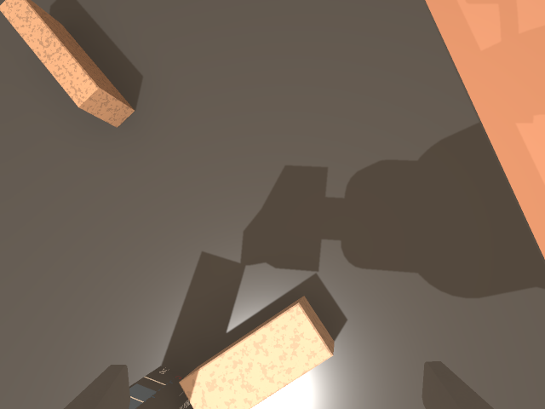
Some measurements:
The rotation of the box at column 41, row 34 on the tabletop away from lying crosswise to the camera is 49 degrees.
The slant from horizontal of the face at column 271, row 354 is 0 degrees.
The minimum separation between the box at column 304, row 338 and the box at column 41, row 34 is 16.1 cm.
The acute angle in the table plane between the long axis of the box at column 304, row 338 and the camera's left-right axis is 34 degrees.
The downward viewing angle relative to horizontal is 78 degrees.
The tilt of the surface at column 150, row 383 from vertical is 0 degrees.
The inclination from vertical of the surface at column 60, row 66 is 90 degrees.
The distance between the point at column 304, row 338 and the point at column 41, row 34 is 23.4 cm.
